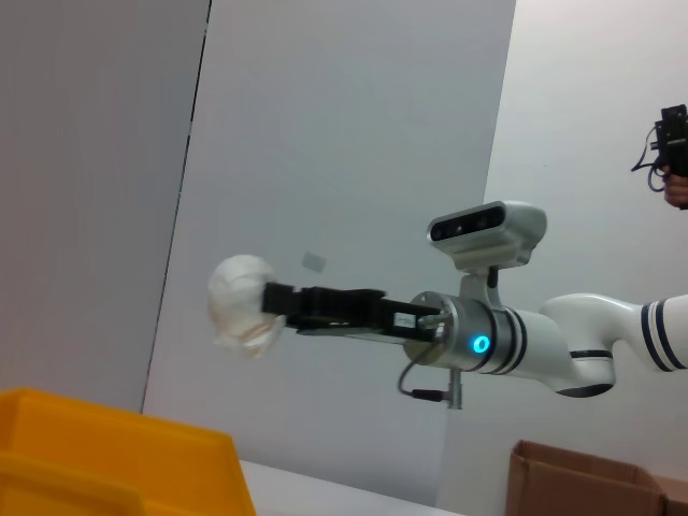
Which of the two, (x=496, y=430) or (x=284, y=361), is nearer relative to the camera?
(x=284, y=361)

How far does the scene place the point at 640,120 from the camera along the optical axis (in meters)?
2.238

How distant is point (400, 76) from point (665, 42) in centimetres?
180.0

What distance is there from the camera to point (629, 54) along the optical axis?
224.8 centimetres

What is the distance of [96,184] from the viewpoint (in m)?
0.699

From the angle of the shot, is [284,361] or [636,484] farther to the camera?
[636,484]

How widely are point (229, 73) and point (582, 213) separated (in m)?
1.706

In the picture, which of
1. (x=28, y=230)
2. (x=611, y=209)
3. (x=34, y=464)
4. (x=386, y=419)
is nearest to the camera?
(x=34, y=464)

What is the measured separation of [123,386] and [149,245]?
7.05 inches

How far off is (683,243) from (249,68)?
186.7 cm

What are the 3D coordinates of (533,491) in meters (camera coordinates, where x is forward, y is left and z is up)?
(2.291, -0.682, -0.800)

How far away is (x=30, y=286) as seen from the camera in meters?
0.626

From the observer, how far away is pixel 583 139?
2.264 meters

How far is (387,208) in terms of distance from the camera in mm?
838

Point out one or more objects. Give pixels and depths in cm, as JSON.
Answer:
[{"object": "trash can", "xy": [109, 462], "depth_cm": 50.3}, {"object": "cardboard box", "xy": [581, 478], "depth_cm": 224.3}]

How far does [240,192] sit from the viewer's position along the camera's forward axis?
0.872 m

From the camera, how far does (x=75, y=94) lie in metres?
0.643

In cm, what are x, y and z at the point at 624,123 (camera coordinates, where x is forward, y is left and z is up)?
(224.6, -97.4, 47.0)
